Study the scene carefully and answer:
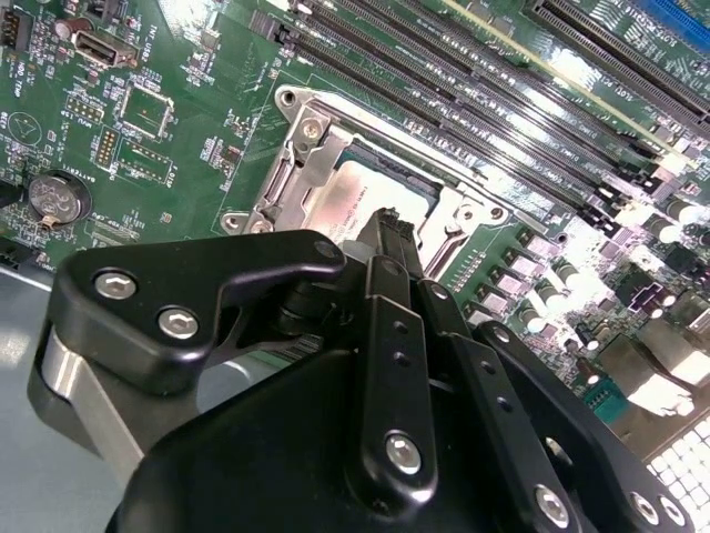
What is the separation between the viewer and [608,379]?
219 mm

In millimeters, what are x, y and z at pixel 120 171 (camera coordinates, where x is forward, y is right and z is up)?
(174, -93, 36)

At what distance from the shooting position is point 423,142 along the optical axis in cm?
16.5

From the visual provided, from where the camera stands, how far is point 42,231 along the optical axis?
18.6cm

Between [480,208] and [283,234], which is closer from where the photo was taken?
[283,234]

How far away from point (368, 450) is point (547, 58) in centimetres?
14.8

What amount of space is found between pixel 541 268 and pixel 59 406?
0.178 m

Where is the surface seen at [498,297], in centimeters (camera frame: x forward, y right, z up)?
(19.1, 6.3, -1.5)

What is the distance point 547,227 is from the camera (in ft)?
0.601

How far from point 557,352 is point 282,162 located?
158 mm

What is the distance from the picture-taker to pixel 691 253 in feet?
0.590

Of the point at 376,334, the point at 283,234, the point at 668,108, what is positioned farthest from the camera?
the point at 668,108

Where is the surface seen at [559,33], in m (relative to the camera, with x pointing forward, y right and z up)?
(0.145, 0.069, 0.076)

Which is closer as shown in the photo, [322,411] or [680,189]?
[322,411]

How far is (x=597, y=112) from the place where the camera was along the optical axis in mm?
160

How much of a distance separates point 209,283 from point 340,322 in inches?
1.53

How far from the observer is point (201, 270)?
87 mm

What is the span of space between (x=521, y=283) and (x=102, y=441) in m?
0.171

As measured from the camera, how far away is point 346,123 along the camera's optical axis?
0.161 m

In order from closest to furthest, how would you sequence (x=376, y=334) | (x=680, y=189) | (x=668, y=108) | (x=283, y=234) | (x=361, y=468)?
(x=361, y=468) < (x=376, y=334) < (x=283, y=234) < (x=668, y=108) < (x=680, y=189)

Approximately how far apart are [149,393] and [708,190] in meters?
0.211

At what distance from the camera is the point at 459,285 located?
0.196 meters

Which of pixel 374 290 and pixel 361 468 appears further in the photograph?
pixel 374 290
